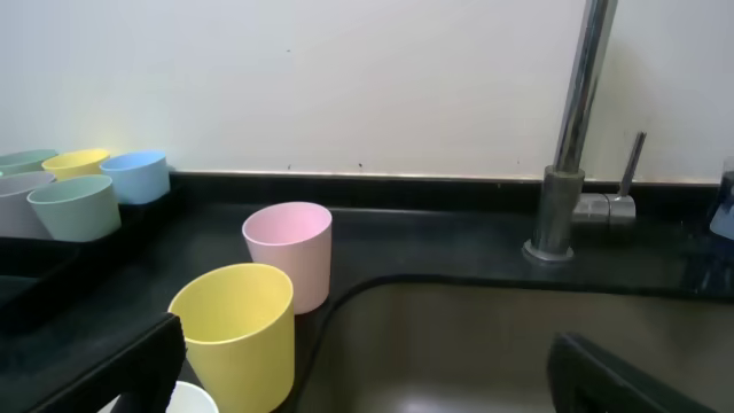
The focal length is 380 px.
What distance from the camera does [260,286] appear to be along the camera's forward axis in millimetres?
275

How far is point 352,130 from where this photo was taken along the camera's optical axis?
485mm

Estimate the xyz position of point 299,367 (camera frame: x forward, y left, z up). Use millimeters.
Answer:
(277, 48, -116)

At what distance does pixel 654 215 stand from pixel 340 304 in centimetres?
40.1

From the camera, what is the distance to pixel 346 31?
1.428 feet

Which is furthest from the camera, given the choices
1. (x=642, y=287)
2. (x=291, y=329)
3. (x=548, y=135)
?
(x=548, y=135)

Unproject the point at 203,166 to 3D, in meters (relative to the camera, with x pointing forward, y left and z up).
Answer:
(0.535, 0.230, 0.062)

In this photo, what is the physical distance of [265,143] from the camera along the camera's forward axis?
0.508 m

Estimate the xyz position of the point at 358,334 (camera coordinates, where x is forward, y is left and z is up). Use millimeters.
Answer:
(356, 6, -118)

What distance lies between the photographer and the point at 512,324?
36.2 centimetres

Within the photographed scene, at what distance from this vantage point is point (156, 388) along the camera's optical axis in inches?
3.35

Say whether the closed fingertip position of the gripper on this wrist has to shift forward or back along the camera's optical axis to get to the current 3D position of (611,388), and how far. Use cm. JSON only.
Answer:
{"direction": "back", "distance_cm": 2.8}

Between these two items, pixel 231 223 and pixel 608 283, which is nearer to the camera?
pixel 608 283

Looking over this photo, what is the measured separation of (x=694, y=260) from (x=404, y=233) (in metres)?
0.297

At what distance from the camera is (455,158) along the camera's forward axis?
483mm

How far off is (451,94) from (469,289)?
0.233 meters

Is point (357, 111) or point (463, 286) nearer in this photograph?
point (463, 286)

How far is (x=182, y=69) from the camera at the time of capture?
18.85 inches

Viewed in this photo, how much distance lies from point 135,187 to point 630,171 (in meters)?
0.556

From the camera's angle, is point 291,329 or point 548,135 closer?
point 291,329

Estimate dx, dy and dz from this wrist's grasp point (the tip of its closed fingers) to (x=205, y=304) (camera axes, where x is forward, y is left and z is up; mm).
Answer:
(160, 111, -35)

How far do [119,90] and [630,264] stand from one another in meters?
0.649

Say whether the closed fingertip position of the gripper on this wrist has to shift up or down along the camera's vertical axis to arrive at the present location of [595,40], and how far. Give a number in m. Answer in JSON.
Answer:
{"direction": "up", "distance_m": 0.175}

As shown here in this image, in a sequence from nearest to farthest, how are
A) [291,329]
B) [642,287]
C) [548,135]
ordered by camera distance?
[291,329]
[642,287]
[548,135]

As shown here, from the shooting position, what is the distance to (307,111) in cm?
48.2

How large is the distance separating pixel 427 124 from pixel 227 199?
292mm

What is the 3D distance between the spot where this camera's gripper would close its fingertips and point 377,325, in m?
0.279
